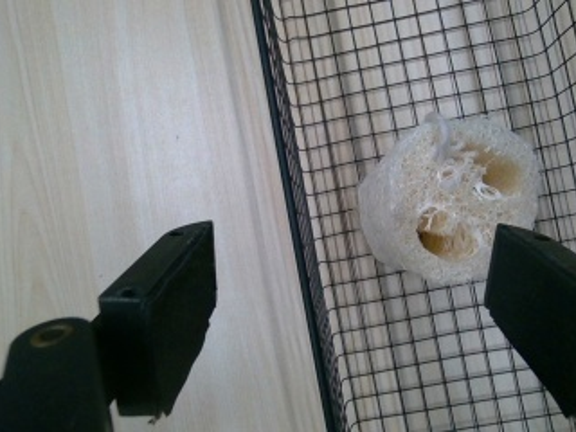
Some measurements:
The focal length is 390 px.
Between the spot at (375, 20) and the spot at (530, 173), which is at greater depth?

spot at (375, 20)

What's the distance from my viewpoint to the spot at (377, 72)? Report lengths in mm.

222

what is distance of the spot at (378, 74) to the camera
Report lengths in mm.

222

Kindly provide the distance between the spot at (530, 173) and the spot at (375, 20). Report lengths in mm.

138

Is the spot at (45, 35) nearer to the point the photo was taken from than the spot at (528, 135)?

No.

Find the depth of the spot at (249, 278). Report lengths in mm.

229

